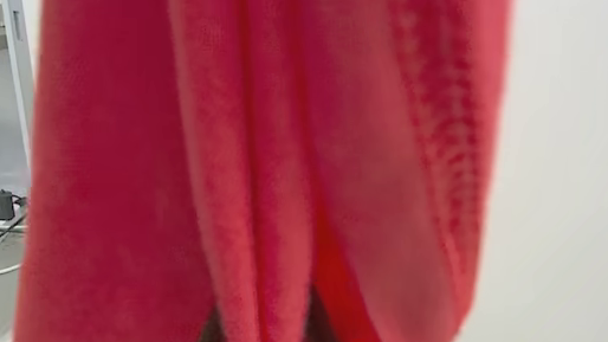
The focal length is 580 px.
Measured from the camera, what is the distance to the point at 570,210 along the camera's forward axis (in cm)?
55.7

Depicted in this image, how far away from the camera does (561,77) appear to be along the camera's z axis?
529mm

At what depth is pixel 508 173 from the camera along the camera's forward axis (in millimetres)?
571

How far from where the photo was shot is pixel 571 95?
529 millimetres
